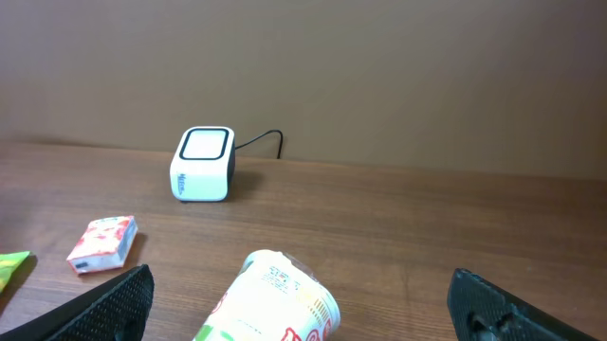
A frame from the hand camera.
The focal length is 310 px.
Q1. How far from the camera would you say pixel x=107, y=33 is? No need to be exact. Answer in a sentence.
A1. It's about 0.59 metres away.

Q2. What's the depth to pixel x=14, y=165? No need to be exact. Answer in a sentence.
A2. It's about 0.61 metres away.

Q3. how far apart pixel x=588, y=241 and pixel x=107, y=33
No need to be exact. Answer in a sentence.
A3. They're about 0.87 metres apart.

